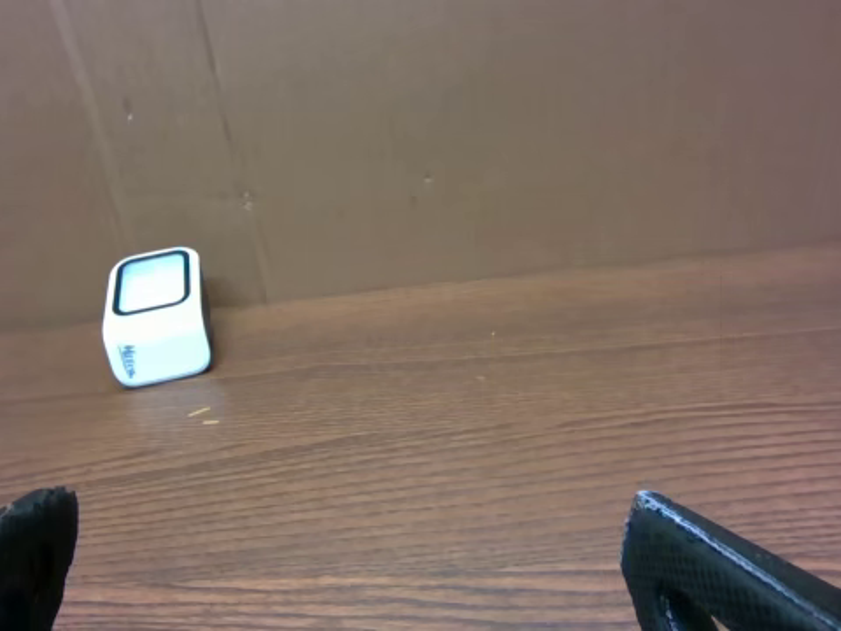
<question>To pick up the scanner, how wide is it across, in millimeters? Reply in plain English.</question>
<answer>To fit around the scanner, the fingers should spread 92 mm.</answer>
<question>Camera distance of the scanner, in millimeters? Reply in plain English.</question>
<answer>The depth of the scanner is 510 mm.</answer>
